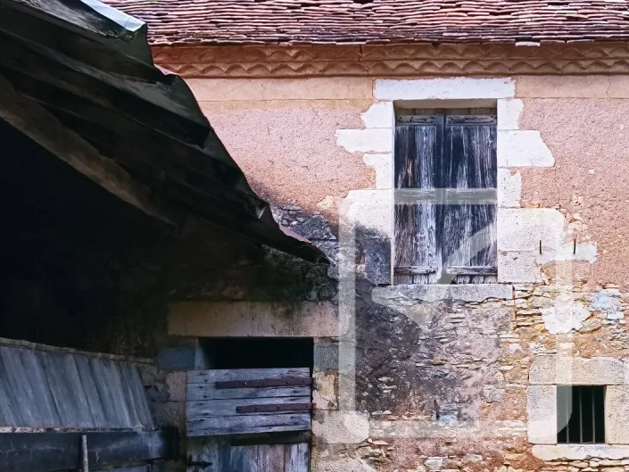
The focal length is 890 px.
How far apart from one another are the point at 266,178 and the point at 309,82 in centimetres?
81

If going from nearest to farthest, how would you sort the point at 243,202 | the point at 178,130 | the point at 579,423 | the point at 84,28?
the point at 84,28
the point at 178,130
the point at 243,202
the point at 579,423

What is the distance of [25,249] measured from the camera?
22.1 ft

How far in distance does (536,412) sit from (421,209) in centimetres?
180

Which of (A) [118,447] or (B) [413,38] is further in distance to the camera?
(B) [413,38]

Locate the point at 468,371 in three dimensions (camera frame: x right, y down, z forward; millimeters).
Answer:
(1151, 1003, 6477)

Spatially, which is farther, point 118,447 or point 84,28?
point 118,447

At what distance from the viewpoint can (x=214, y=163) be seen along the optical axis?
4728 millimetres

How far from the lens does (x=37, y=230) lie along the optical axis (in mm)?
6780

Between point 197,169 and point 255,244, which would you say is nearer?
point 197,169

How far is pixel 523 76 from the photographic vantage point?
6823 millimetres

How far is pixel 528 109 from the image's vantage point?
22.2 feet

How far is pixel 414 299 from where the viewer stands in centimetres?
664

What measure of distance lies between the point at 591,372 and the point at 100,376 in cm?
338

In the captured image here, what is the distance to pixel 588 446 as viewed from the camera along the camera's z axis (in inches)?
244

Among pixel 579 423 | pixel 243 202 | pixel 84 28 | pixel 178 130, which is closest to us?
pixel 84 28

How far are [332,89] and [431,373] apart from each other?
7.61 feet

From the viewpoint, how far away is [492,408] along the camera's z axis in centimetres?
639

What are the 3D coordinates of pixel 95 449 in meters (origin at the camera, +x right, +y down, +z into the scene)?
(-1.26, 1.27, 5.46)

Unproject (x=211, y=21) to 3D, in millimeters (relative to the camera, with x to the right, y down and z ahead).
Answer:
(-776, -1691, 7510)

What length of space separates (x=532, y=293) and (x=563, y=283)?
25 cm

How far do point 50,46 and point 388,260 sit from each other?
3.54 meters

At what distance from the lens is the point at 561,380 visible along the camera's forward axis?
20.7ft
